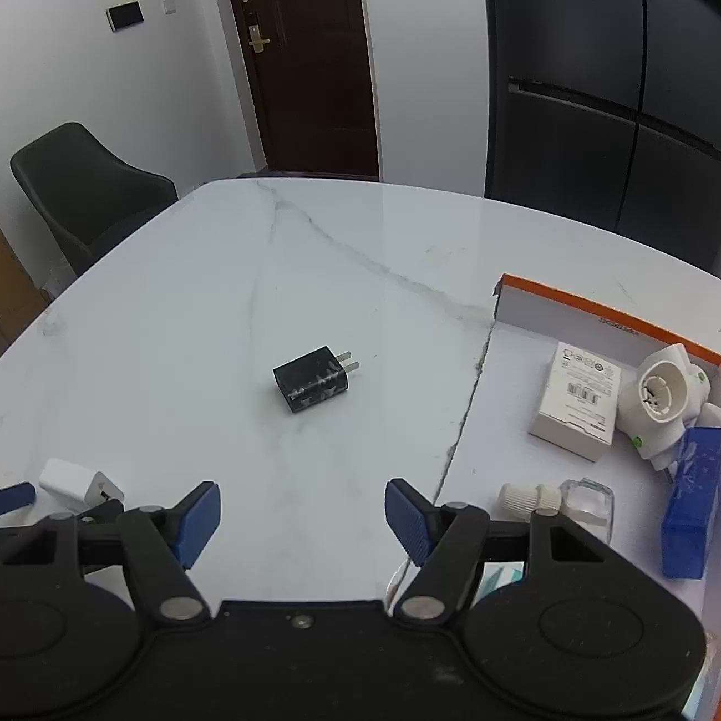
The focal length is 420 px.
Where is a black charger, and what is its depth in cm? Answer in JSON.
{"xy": [312, 379], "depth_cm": 28.7}
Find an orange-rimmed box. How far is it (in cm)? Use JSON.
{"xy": [599, 316], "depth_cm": 26.2}
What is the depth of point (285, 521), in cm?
24.4
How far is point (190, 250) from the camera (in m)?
0.471
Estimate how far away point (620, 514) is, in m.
0.202
